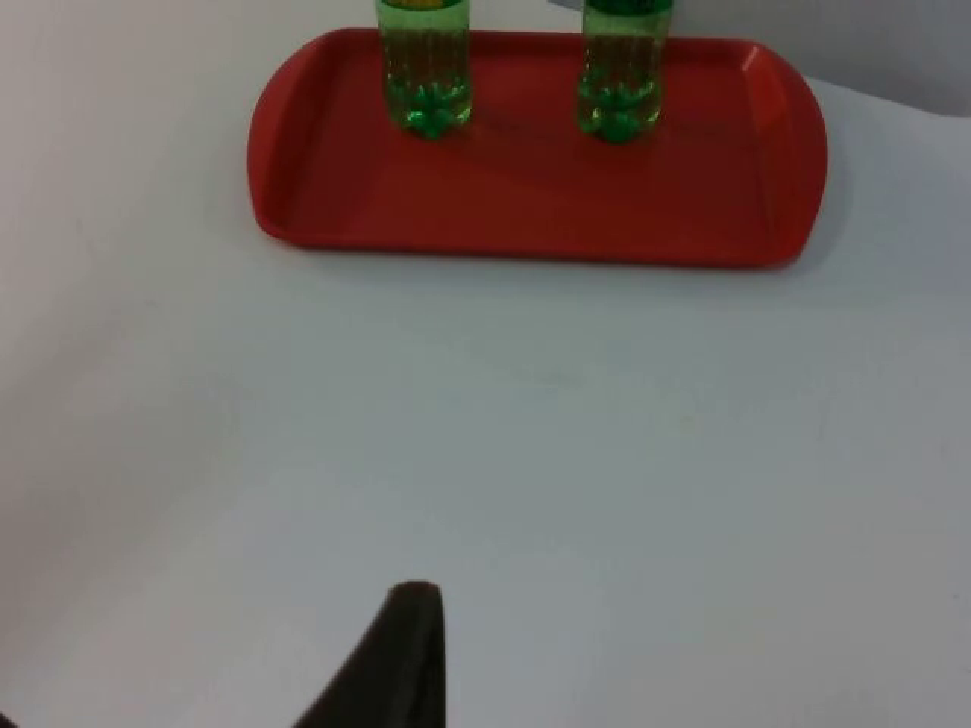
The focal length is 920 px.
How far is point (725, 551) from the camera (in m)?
0.45
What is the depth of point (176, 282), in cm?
58.0
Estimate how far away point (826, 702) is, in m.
0.40
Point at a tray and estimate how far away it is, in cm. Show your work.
Position in the image: (530, 197)
Endpoints: (249, 136), (827, 158)
Span in pixels = sqrt((827 - 249)**2 + (158 - 136)**2) = 578 px
Actual span ~ 38.5 cm
Depth = focal length * actual span / span in pixels = 920 * 38.5 / 578 = 61.3 cm
